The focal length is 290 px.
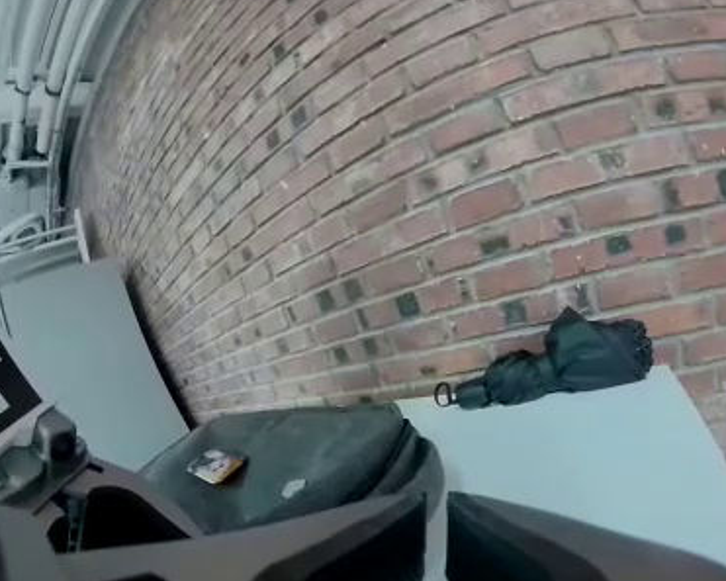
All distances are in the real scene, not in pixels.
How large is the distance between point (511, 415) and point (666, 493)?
219 millimetres

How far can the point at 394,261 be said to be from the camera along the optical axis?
516 mm

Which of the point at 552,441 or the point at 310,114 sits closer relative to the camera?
the point at 552,441

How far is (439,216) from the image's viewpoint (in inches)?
17.93

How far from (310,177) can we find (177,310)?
30.61 inches

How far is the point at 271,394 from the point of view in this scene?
2.712ft

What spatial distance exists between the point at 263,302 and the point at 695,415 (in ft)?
2.702

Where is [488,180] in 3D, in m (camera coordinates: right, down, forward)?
(0.174, -0.166, 0.403)

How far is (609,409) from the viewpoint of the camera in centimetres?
25.0

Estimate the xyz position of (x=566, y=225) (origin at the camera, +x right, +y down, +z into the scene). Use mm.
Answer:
(275, -102, 352)

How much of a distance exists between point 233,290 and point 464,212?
0.627m

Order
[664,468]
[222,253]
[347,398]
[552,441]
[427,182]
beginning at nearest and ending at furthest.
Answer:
[664,468] → [552,441] → [427,182] → [347,398] → [222,253]

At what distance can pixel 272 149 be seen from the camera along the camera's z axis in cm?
62.1

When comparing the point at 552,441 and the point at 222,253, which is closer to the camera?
the point at 552,441

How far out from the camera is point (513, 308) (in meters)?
0.413

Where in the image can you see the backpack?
(286,448)

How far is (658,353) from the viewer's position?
0.291 metres

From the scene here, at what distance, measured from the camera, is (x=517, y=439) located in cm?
29.5
